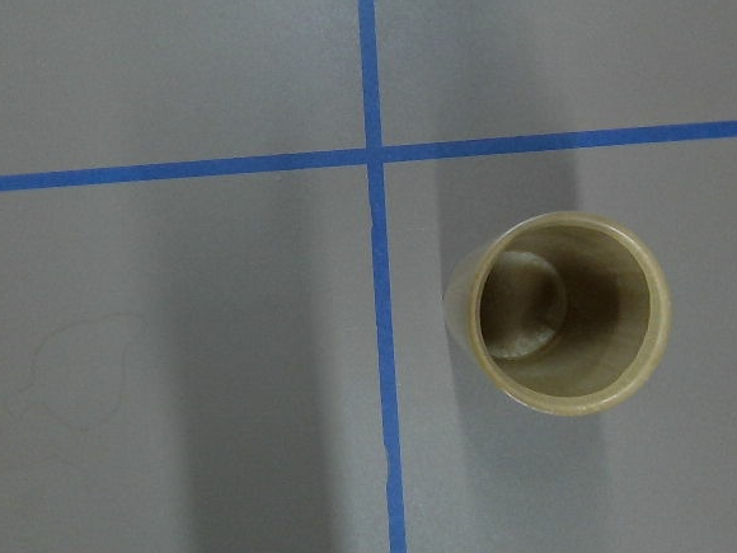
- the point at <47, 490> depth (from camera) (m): 0.38
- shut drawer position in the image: Not in view
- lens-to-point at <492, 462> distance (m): 0.36
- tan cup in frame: Yes
